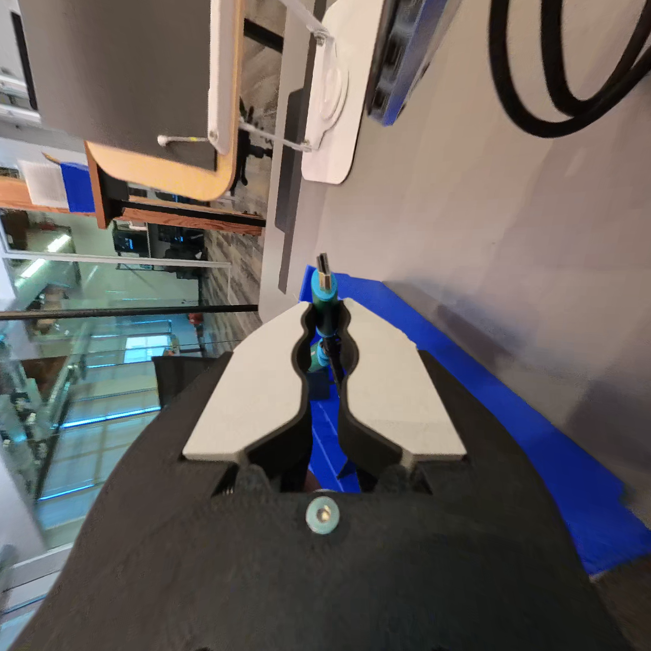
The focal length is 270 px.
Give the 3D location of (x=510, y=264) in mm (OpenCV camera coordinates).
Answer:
(148, -49, 218)

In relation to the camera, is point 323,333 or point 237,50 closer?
point 323,333

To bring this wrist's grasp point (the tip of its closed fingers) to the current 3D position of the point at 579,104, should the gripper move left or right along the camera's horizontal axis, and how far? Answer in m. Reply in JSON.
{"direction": "right", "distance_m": 0.126}

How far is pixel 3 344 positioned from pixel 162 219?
2.571 m

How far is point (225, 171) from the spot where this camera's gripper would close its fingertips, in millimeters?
313

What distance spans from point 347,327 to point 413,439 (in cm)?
5.0

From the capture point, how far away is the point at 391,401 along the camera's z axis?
0.075 metres

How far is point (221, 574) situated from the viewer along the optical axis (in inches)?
1.67

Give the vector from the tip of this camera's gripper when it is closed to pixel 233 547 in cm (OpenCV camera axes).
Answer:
(-1.5, 4.7, -9.8)

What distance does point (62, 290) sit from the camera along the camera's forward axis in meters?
4.438

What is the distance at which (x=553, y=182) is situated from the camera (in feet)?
0.627

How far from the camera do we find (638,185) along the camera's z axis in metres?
0.158

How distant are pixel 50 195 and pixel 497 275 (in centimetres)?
184.2

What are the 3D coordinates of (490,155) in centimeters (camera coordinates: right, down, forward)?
(13.7, -14.0, 22.6)

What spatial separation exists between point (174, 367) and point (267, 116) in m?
2.529

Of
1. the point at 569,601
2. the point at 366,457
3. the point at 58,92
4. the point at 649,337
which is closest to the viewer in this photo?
the point at 569,601

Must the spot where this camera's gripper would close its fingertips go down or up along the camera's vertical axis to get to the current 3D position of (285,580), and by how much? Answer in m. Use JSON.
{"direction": "down", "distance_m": 0.049}

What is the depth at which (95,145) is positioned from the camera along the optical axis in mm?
394

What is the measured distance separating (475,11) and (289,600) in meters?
0.382

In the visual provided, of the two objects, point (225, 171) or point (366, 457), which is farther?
point (225, 171)

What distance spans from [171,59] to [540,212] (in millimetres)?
423

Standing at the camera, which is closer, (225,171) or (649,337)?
(649,337)

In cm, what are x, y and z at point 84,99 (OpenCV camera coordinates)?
(-33.1, -30.9, 37.5)

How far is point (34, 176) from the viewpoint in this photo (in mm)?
1204

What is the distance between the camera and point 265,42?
160.6 cm

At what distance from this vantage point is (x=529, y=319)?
209mm

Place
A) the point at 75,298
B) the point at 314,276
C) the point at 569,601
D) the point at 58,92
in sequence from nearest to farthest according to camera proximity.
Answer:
1. the point at 569,601
2. the point at 314,276
3. the point at 58,92
4. the point at 75,298
